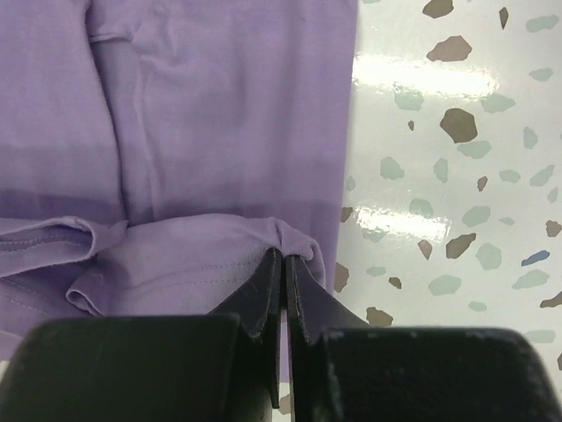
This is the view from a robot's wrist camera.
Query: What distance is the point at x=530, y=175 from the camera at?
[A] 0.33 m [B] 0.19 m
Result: [B]
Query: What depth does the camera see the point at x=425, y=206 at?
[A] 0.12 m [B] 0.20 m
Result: [B]
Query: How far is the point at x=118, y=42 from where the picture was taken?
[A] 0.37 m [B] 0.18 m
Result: [B]
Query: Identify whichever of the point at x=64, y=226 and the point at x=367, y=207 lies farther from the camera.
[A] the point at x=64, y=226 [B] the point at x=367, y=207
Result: [B]
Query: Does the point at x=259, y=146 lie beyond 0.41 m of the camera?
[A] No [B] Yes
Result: [A]
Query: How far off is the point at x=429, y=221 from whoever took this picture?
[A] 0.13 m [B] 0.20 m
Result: [B]
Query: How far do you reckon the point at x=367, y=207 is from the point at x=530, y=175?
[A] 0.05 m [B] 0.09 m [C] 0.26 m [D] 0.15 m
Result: [B]
